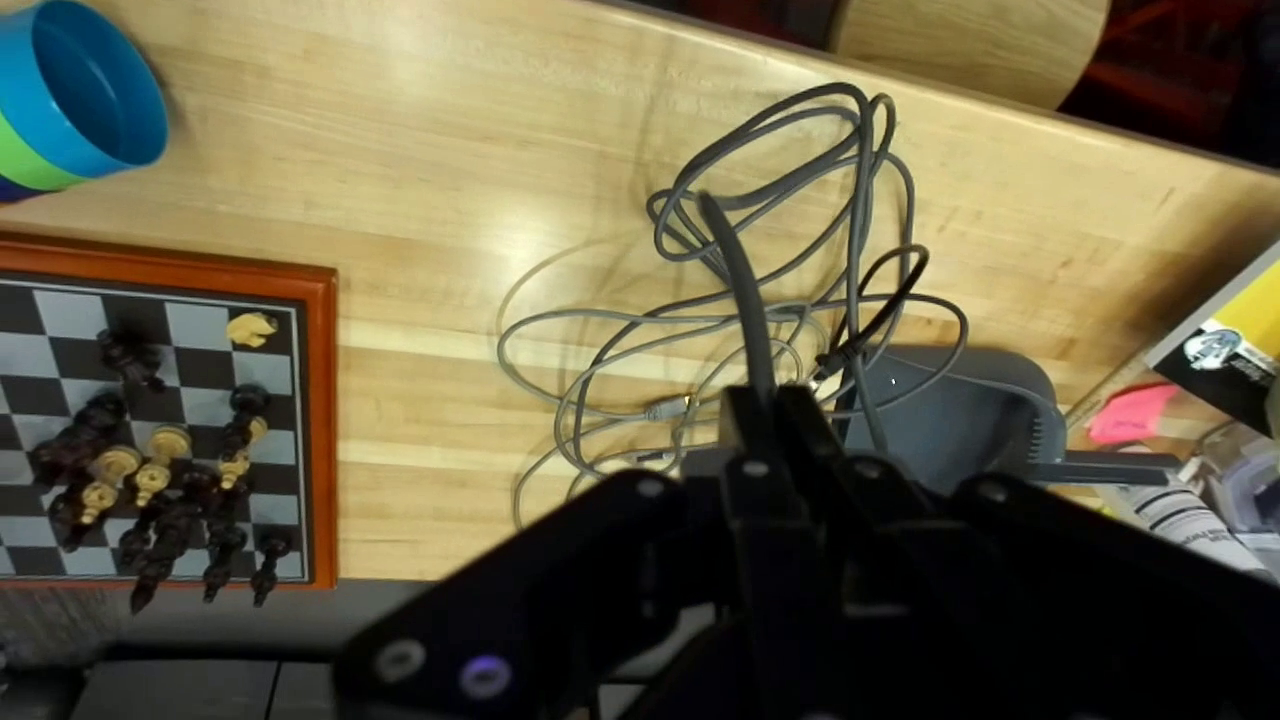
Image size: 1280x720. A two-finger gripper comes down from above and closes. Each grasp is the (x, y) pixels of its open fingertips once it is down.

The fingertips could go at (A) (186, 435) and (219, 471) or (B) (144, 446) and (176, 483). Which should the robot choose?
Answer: B

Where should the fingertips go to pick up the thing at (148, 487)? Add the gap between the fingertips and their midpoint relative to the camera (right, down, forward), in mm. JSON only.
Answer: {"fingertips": [[129, 456], [189, 473]], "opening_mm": 40, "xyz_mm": [-357, 78, 546]}

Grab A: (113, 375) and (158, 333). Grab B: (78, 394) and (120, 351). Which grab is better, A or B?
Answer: A

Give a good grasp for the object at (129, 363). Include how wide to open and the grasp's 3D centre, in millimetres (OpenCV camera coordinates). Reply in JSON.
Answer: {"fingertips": [[98, 372], [174, 341]], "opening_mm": 59, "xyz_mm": [-352, -2, 513]}

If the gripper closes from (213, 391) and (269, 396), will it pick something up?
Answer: No

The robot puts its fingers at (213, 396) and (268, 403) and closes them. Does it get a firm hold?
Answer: No

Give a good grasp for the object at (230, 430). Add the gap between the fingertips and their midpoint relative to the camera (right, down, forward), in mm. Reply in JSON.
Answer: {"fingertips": [[208, 432], [268, 443]], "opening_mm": 40, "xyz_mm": [-295, 57, 538]}

